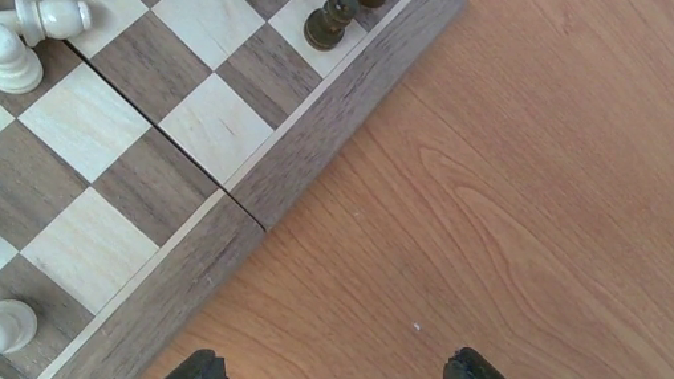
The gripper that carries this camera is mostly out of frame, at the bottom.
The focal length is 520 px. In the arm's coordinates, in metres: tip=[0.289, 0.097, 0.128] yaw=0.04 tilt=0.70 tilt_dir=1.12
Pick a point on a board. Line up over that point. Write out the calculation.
Board: at (179, 123)
Spot straight below the gripper: (226, 319)
Offset right in the picture ≈ -0.024 m
Offset up in the picture ≈ 0.069 m
Picture right, in the arm's axes = (cos(yaw), sin(yaw)) = (cos(0.04), sin(0.04)) = (0.999, 0.040)
Picture up, in the arm's axes = (-sin(yaw), cos(yaw)) = (-0.040, 0.999)
Move = offset right × picture right + offset up × picture up = -0.024 × (0.999, 0.040) + 0.069 × (-0.040, 0.999) = (-0.027, 0.068) m
Goal = tip + move = (0.289, 0.097) + (-0.027, 0.068) = (0.262, 0.165) m
Length of the move = √((-0.027)² + 0.068²) = 0.073 m
Lined up before moving (within 0.02 m)? 0.073 ≥ 0.02, so no
